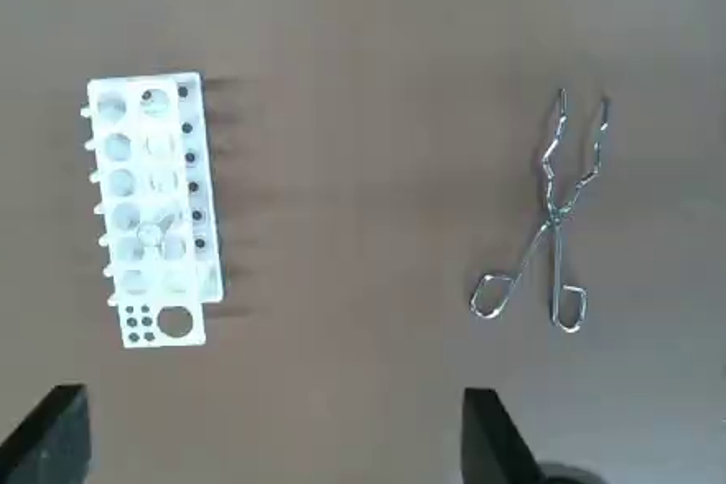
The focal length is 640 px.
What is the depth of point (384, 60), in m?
0.573
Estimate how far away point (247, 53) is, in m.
0.575
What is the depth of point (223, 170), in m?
0.600
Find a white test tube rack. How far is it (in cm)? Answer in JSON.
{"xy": [153, 209], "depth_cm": 51.3}
